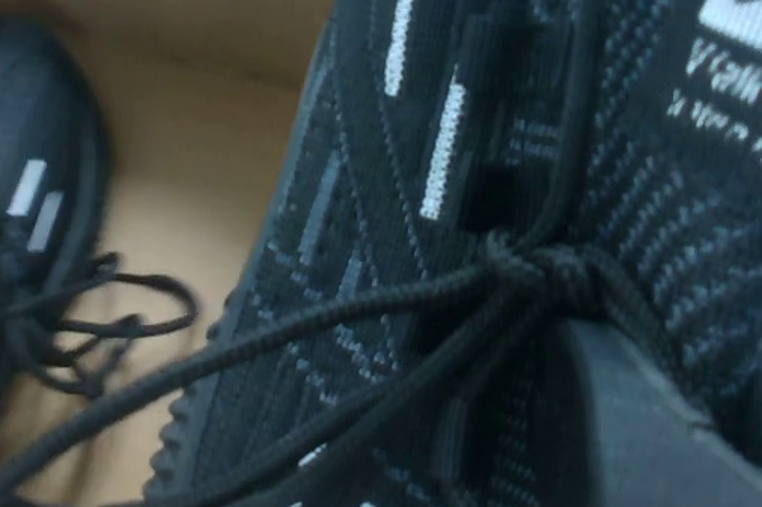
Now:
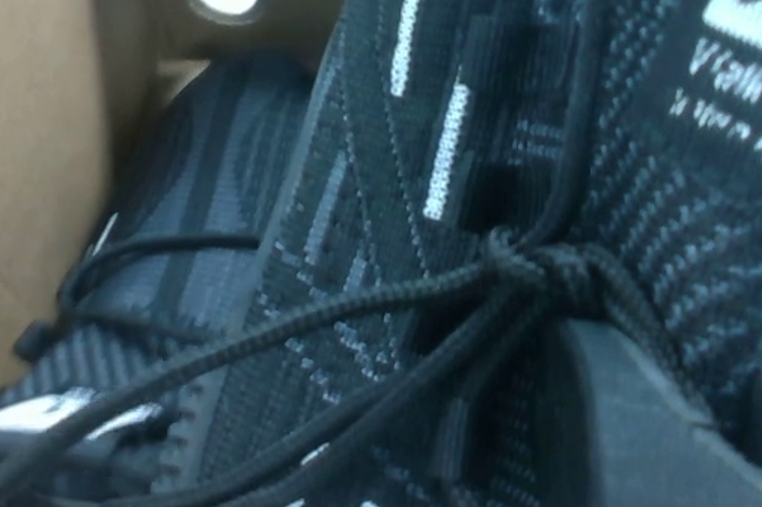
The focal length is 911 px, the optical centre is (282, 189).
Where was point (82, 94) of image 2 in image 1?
out of view
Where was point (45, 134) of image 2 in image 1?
out of view
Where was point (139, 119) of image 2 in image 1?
out of view
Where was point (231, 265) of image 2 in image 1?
out of view
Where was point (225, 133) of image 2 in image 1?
out of view
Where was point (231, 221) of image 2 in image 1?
out of view
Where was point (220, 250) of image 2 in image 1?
out of view
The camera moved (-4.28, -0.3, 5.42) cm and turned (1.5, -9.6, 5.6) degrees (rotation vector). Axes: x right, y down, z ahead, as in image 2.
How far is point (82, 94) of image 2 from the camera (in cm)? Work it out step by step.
In image 1: out of view, so can't triangulate
Depth by eye ≈ 30.7 cm
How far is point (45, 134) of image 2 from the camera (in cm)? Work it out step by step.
In image 1: out of view, so can't triangulate
Depth by eye ≈ 28.7 cm
